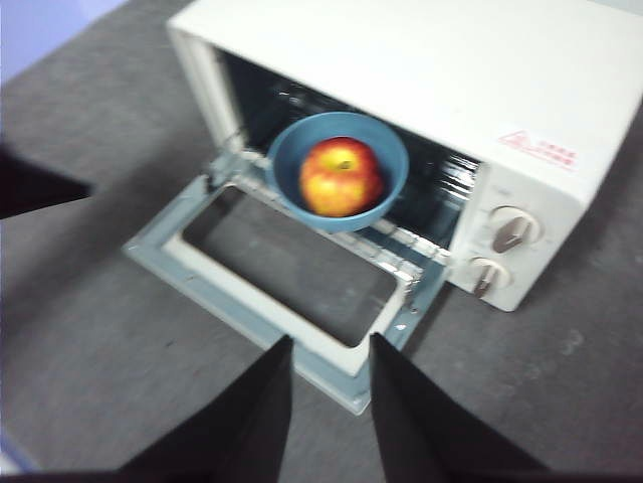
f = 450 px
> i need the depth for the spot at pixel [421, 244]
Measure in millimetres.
The range from the camera to the spot at pixel [421, 244] is 430 mm.
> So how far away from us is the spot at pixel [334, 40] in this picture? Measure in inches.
The range from the camera to the spot at pixel [334, 40] is 14.4 in.
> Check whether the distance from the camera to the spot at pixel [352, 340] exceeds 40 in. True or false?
false
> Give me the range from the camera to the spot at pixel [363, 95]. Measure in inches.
From where the picture was taken, the spot at pixel [363, 95] is about 13.1 in away.
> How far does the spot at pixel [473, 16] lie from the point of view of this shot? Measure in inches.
The spot at pixel [473, 16] has a depth from the camera of 14.7 in.
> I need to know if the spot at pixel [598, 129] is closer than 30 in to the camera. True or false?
true
